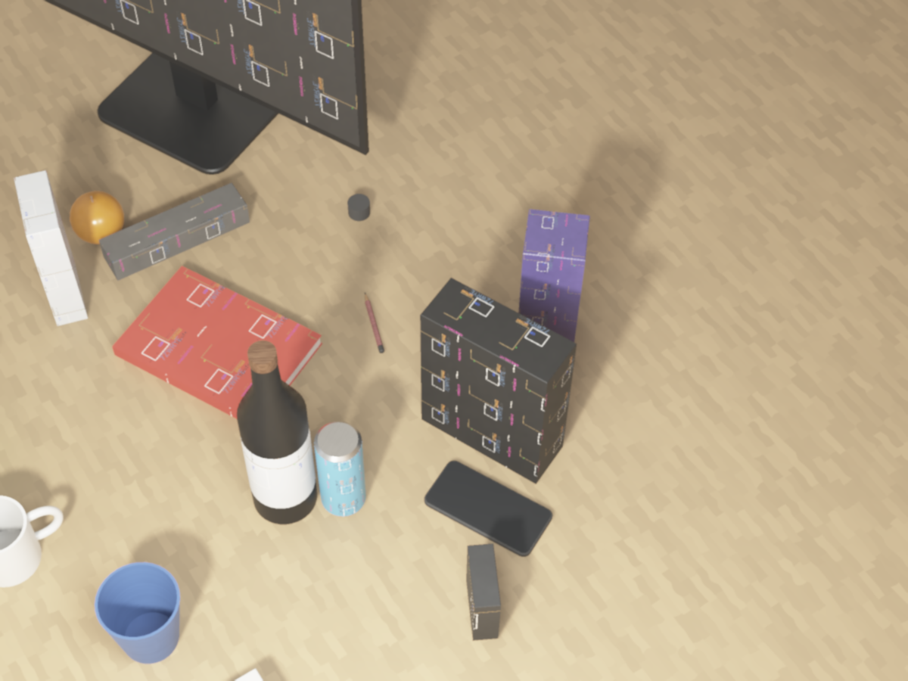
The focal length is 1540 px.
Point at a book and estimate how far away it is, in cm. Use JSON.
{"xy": [211, 340], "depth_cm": 192.0}
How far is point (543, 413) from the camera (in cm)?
169.8
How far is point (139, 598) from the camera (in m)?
1.702
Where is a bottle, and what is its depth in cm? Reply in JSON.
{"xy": [276, 441], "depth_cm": 164.2}
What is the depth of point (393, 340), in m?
1.946
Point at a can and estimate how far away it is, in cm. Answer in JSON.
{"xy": [340, 468], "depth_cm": 170.5}
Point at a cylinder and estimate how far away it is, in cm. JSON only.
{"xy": [359, 207], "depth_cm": 204.1}
